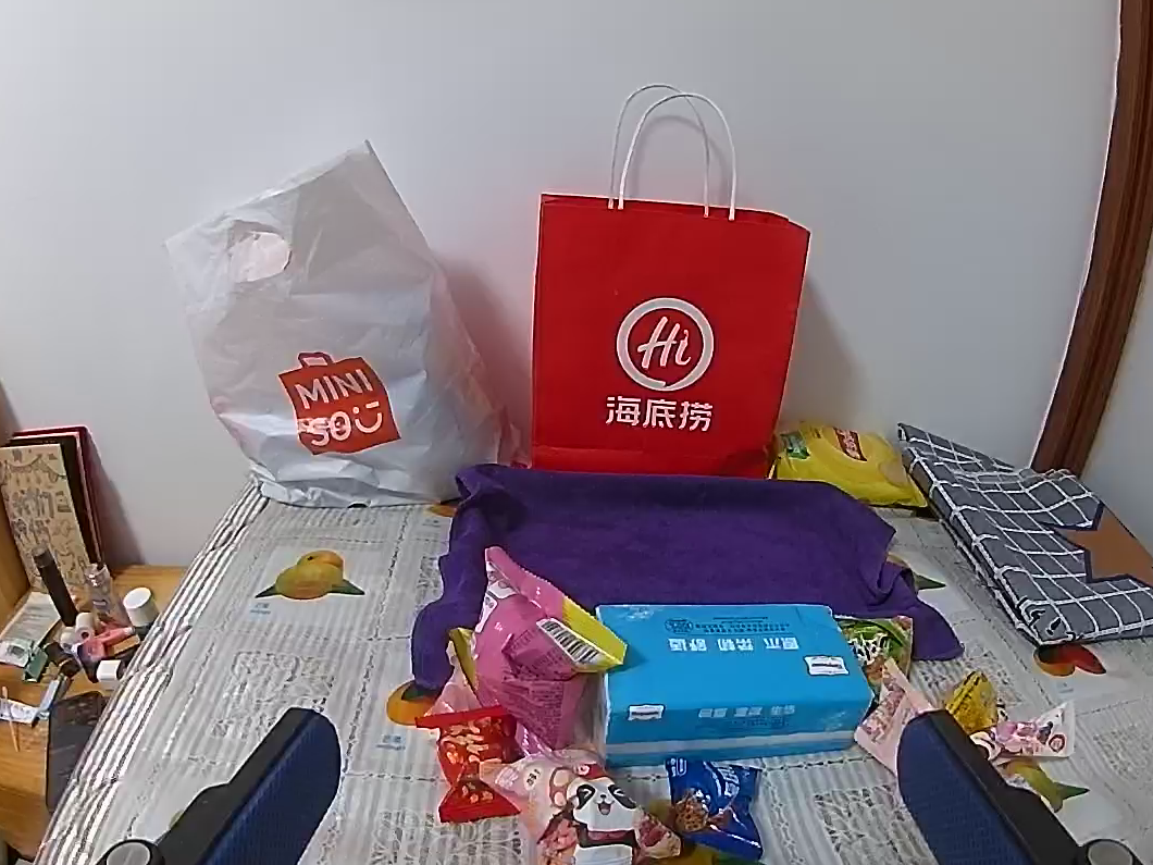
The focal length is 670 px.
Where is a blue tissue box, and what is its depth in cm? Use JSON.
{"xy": [736, 678], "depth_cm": 36.0}
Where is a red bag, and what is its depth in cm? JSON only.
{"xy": [671, 335], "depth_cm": 55.9}
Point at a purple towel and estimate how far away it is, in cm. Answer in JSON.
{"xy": [666, 542], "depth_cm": 57.1}
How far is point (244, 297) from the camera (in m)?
0.43
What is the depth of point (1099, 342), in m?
0.67
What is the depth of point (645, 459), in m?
0.62
